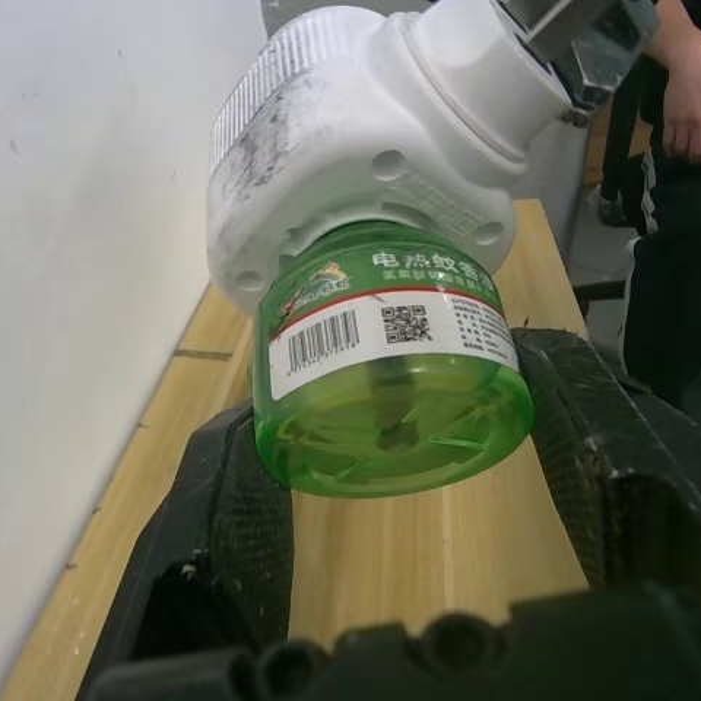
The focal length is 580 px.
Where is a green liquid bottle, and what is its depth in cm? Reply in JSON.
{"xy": [405, 320], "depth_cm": 7.5}
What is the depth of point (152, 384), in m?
0.41
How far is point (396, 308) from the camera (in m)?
0.08
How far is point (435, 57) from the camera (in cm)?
9.0
